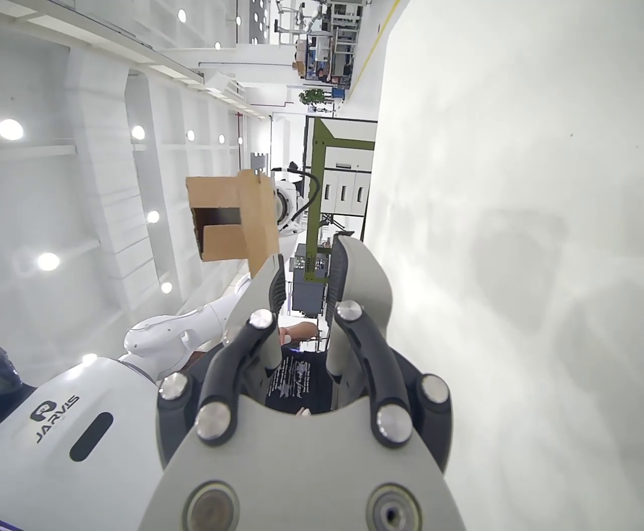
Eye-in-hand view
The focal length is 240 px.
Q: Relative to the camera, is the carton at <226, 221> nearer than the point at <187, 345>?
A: Yes.
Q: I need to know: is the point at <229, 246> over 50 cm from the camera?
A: No.
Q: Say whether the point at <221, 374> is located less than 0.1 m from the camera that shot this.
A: Yes.
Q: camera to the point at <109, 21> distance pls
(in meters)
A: 3.222 m.
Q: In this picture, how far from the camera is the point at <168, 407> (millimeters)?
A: 65 mm.
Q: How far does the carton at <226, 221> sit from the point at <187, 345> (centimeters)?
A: 45.6 cm.
